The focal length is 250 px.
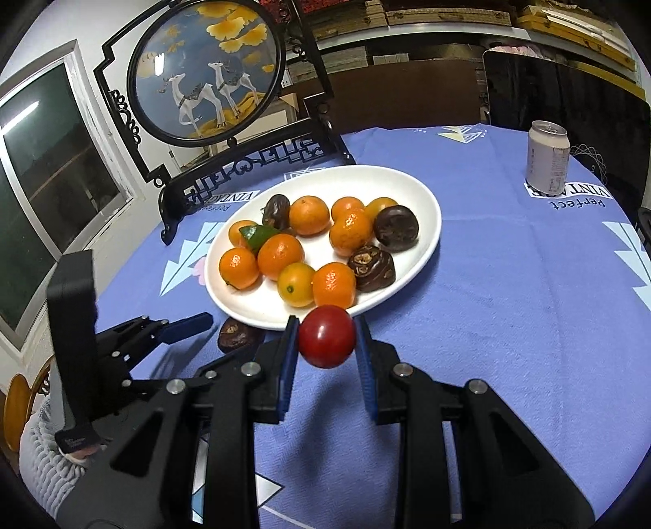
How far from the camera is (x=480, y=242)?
0.703 ft

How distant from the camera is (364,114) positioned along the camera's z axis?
963 millimetres

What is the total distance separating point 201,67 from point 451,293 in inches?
19.33

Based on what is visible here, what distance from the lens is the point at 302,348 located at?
106 mm

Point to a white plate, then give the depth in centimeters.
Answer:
(423, 252), 18.4 centimeters

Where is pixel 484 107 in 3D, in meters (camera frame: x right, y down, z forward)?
(0.640, -0.608, 0.721)

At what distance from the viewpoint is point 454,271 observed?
0.662ft

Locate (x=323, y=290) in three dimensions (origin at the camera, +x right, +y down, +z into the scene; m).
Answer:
(-0.002, 0.023, 0.177)

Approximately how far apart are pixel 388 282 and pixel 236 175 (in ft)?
1.276

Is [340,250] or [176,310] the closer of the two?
[340,250]

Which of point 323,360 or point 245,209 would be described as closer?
point 323,360

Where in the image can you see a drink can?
(547, 157)

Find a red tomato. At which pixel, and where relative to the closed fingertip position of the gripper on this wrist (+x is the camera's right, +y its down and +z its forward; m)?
(326,336), offset (-0.001, -0.003, -0.025)

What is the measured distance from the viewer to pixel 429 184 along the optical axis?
309 mm

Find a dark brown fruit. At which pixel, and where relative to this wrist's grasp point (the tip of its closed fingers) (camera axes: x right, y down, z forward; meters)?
[238,336], offset (-0.074, 0.028, 0.063)

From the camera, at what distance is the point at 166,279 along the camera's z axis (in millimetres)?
325

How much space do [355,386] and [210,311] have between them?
0.581ft

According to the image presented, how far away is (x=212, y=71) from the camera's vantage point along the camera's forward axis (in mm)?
307

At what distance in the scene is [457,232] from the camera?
233 millimetres

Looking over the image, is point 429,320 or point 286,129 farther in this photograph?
point 286,129

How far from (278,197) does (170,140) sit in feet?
0.986
